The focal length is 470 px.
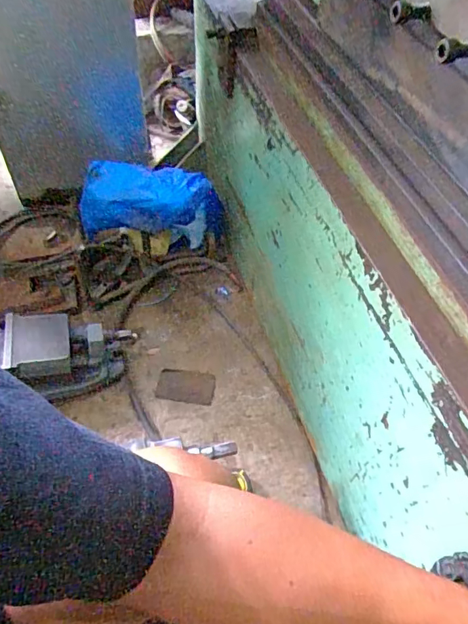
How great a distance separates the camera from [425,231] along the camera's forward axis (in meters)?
0.531

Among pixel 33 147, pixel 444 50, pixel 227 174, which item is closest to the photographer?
pixel 444 50

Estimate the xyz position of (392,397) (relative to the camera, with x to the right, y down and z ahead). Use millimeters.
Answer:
(193, 104, 576)

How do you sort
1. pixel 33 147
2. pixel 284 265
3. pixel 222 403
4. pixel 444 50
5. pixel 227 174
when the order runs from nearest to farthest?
pixel 444 50 < pixel 284 265 < pixel 222 403 < pixel 227 174 < pixel 33 147

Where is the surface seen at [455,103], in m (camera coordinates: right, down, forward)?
(0.211, -0.199, 0.450)

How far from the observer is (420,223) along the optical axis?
53.9 centimetres

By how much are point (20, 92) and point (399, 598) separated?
1207mm

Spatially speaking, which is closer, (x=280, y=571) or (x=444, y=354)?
(x=280, y=571)

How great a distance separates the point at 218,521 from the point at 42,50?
1.053 metres

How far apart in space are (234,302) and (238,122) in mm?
410

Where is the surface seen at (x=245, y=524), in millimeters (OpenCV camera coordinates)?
(7, 134, 300)

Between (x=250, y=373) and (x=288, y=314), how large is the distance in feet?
0.652

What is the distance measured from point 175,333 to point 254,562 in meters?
0.826

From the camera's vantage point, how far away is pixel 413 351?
0.513 m

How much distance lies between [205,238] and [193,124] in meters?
0.413

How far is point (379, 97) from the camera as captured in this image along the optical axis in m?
0.596

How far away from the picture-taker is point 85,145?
122.1 centimetres

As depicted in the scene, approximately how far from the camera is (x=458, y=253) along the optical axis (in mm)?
499

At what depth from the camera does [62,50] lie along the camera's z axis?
3.270 feet

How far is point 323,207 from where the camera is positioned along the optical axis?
654mm

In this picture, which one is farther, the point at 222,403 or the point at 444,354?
the point at 222,403

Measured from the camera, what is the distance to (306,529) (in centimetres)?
30.9
